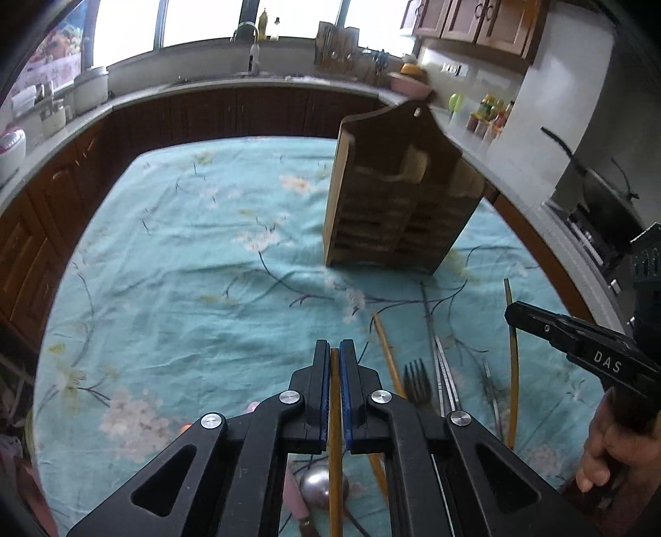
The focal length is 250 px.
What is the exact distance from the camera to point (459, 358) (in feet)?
0.77

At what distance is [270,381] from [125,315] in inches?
6.47

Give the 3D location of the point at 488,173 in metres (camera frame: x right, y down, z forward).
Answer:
(0.421, -0.297, 0.554)

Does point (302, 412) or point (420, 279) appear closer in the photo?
point (302, 412)

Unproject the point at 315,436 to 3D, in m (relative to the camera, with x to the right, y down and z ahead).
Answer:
(-0.006, 0.044, 0.064)

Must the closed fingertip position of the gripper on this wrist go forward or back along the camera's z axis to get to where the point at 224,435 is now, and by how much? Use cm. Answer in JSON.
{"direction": "back", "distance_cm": 7.2}

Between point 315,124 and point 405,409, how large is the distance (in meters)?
1.39

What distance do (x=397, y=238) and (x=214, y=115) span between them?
1237 millimetres

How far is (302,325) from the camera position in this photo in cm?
22.8

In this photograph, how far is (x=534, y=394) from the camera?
0.21 meters

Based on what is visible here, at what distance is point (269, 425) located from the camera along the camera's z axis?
0.06 metres

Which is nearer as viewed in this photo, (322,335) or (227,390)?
(227,390)

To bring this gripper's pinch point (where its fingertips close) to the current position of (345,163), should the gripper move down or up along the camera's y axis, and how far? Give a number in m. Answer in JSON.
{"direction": "up", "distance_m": 0.131}

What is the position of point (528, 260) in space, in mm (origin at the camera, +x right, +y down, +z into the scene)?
(380, -44, 390)

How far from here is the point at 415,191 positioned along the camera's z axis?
0.21 m

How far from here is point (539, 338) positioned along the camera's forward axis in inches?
10.57

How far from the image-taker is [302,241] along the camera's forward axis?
295 mm

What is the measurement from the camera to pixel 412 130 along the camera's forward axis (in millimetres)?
222

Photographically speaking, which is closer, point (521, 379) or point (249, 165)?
point (521, 379)

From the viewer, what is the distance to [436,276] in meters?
0.30

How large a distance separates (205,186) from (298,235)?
0.18 metres

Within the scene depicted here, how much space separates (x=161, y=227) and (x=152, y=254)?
51mm

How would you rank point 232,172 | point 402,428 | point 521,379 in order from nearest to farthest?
1. point 402,428
2. point 521,379
3. point 232,172

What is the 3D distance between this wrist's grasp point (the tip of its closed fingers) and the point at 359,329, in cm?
10.7

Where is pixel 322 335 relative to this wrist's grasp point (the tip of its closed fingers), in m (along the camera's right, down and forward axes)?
(-0.011, 0.013, 0.095)

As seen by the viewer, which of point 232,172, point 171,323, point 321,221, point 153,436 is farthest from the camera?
point 232,172

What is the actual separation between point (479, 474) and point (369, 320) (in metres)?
0.20
